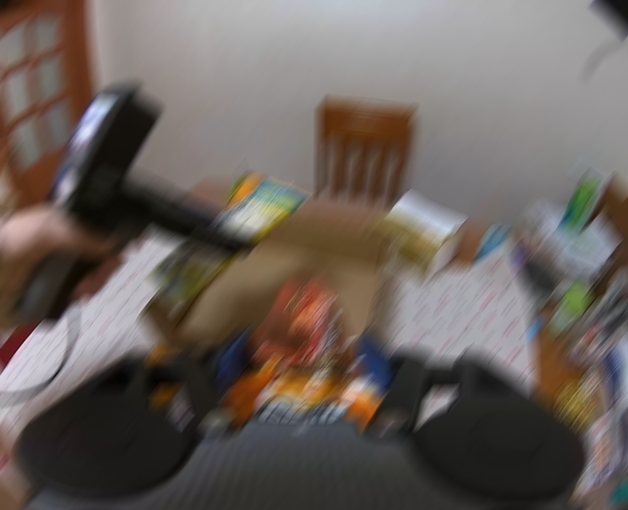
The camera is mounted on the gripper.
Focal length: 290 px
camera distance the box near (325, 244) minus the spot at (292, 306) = 314 millimetres.
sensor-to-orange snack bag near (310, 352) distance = 130 millimetres.
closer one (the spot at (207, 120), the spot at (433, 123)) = The spot at (433, 123).
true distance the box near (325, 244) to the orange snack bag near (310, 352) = 340 millimetres.
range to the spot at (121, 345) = 356 millimetres.
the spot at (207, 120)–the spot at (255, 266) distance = 1249 millimetres.
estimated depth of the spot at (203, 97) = 1260 millimetres.
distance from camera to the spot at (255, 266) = 465 millimetres.
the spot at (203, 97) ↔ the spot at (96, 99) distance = 1400 millimetres.
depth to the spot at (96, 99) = 144 millimetres.
